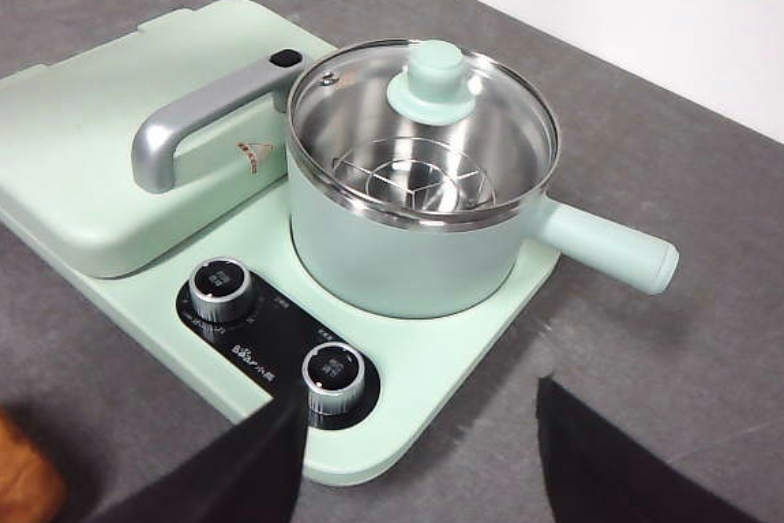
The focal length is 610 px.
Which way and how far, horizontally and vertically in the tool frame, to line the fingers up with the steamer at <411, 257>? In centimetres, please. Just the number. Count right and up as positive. (-0.6, -4.7)
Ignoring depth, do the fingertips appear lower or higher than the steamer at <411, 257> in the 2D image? lower
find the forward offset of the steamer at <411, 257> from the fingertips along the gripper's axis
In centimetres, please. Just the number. 19.6
